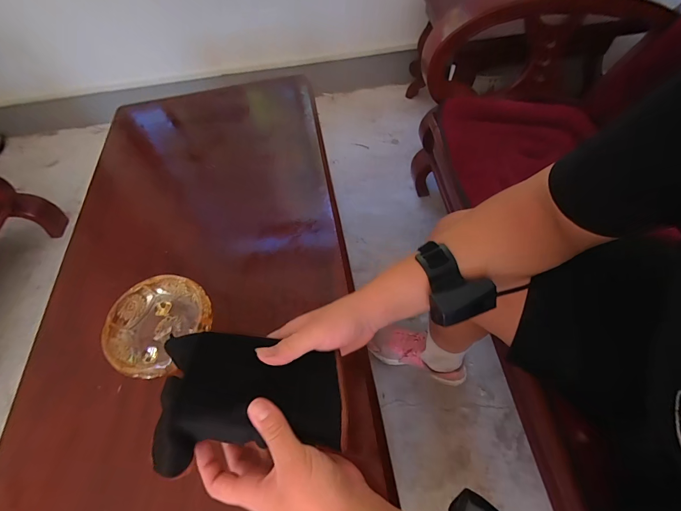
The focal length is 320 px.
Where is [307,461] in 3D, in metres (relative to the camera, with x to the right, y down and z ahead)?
(-0.027, 0.167, 0.260)

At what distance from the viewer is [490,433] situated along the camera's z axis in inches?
31.10

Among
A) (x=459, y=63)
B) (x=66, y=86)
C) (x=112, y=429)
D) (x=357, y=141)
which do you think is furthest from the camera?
(x=66, y=86)

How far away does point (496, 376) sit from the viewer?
2.752 feet

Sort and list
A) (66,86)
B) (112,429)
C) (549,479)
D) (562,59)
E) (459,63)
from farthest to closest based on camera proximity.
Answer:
(66,86) > (459,63) > (562,59) > (549,479) > (112,429)

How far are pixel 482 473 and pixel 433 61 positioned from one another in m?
1.00

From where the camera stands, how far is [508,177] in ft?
2.43

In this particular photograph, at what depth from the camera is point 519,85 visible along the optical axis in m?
0.90

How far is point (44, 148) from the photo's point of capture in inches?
61.66

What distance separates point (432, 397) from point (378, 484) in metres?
0.42

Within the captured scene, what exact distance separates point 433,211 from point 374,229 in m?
0.24

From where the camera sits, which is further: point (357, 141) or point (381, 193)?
point (357, 141)

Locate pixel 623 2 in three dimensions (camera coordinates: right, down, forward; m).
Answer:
(0.690, -0.617, 0.780)

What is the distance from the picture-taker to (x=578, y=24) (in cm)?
79.5

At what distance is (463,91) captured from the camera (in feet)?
3.06

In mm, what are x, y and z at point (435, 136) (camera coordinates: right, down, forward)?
(271, -338, 907)

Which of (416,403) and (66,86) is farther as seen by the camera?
(66,86)

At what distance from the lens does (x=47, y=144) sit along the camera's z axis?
1575 mm

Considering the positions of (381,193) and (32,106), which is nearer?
(381,193)

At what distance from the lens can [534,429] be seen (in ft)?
1.95

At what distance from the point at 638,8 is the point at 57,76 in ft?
7.89

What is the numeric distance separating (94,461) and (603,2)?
1342 mm

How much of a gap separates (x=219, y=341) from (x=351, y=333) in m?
0.13
